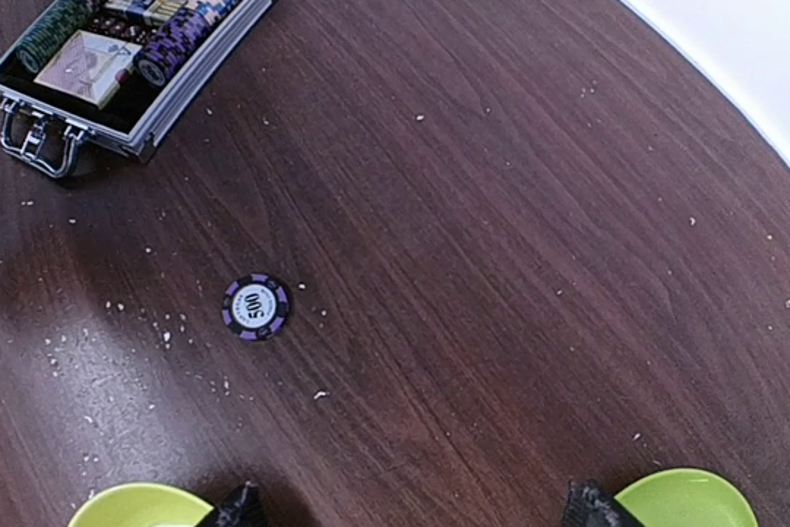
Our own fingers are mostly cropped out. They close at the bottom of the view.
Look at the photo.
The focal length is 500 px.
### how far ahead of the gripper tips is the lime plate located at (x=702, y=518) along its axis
The lime plate located at (x=702, y=518): 0.094 metres.

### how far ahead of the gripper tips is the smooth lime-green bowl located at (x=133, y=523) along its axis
The smooth lime-green bowl located at (x=133, y=523): 0.070 metres.

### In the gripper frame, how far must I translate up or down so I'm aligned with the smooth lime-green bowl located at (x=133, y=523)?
The smooth lime-green bowl located at (x=133, y=523) is 0.135 metres down.

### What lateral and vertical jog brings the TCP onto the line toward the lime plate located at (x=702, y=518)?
Needs 0.186 metres right and 0.172 metres down to point at the lime plate located at (x=702, y=518).

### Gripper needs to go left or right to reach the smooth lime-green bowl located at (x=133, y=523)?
Left, I think.

